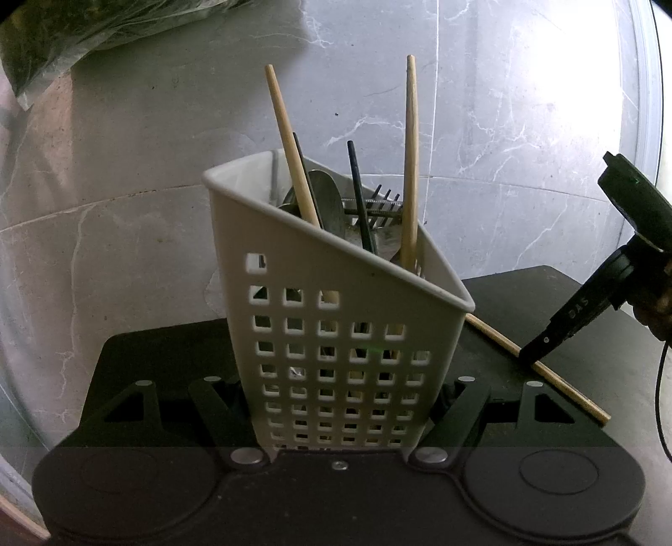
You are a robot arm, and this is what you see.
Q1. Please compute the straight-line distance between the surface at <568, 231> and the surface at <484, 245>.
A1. 25.0cm

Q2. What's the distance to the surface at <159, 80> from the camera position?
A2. 17.5cm

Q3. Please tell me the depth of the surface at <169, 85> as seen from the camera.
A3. 18.1cm

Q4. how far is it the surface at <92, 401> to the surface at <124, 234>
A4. 14.4cm

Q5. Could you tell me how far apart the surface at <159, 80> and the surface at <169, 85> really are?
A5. 1.1cm

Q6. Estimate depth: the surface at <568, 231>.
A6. 45.6cm

